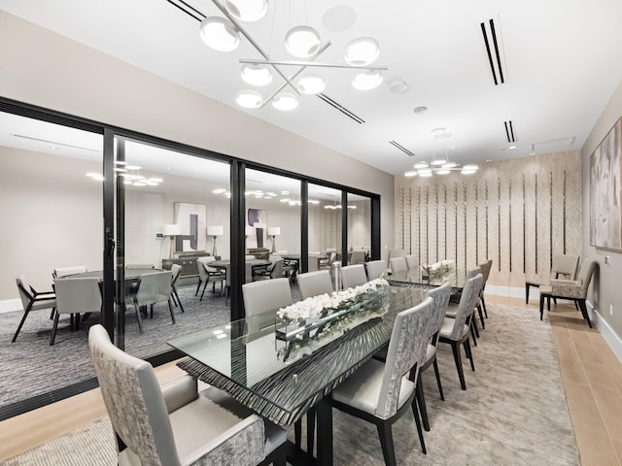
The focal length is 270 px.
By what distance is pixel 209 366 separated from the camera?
1369 mm

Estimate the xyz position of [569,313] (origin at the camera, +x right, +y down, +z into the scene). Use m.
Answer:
(4.50, 1.40, 4.71)

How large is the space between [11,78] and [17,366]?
285 centimetres

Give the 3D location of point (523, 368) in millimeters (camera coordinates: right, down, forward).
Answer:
(2204, 1407, 2809)

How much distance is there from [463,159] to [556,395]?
503 centimetres

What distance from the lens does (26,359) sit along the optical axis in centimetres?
304

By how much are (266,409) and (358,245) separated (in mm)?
5710

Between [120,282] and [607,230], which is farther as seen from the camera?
[607,230]

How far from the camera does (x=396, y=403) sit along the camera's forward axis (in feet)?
4.62

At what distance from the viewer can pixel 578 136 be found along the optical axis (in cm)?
461

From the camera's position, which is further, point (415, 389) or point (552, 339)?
point (552, 339)

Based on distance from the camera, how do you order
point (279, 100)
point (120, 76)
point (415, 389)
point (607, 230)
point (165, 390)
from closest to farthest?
point (165, 390) < point (415, 389) < point (279, 100) < point (120, 76) < point (607, 230)

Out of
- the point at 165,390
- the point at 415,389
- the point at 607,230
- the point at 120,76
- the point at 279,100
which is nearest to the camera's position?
the point at 165,390

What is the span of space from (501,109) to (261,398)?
14.4ft

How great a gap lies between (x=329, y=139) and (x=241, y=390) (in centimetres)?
432

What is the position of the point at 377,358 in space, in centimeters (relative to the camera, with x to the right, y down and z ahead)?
(48, 90, 194)

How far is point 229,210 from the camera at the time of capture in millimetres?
3617

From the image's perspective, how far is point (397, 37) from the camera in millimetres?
2287

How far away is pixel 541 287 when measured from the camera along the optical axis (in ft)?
15.3

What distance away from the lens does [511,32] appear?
2232mm

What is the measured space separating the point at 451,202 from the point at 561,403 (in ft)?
17.5

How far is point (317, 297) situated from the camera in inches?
81.4

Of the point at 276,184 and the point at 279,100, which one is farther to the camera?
the point at 276,184
